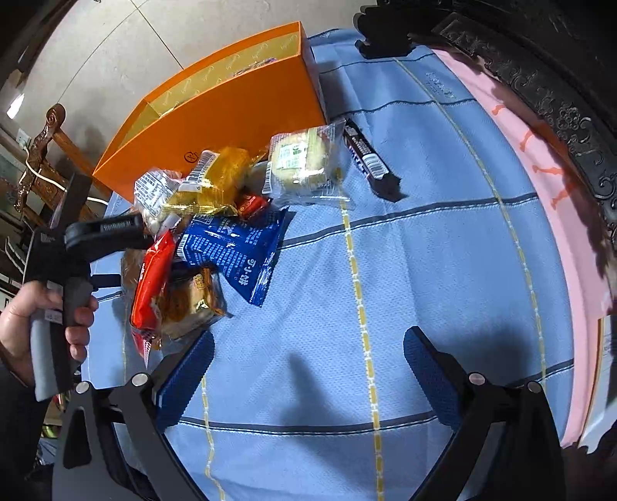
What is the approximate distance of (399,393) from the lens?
5.75 inches

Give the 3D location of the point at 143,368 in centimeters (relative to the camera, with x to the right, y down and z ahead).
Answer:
(-20.5, 13.1, 21.8)

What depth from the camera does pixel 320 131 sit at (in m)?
0.20

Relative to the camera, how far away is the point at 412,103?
23.8 cm

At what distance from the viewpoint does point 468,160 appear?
0.19 m

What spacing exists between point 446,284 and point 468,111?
244mm

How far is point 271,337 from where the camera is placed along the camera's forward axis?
189 mm

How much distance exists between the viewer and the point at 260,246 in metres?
0.21

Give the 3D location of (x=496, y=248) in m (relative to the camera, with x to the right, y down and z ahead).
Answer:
(0.160, -0.012, 0.158)

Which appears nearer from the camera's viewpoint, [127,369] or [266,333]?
[266,333]

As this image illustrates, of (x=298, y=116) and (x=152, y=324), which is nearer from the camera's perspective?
(x=152, y=324)

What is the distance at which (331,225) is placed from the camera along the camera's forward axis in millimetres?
209

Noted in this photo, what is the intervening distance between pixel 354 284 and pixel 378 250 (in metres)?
0.04

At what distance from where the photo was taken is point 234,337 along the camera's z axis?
0.20 m

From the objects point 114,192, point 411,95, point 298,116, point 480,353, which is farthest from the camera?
point 114,192

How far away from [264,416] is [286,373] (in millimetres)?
45

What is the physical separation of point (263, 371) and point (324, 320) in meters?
0.07

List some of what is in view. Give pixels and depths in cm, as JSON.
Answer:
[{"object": "dark slim bar", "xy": [366, 153], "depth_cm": 20.0}, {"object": "yellow-wrapped cake", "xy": [219, 173], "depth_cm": 18.4}, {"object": "blue foil pouch", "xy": [239, 251], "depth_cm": 19.9}, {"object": "orange box", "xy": [231, 115], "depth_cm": 19.6}, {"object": "blue checked tablecloth", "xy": [405, 269], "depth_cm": 17.7}]
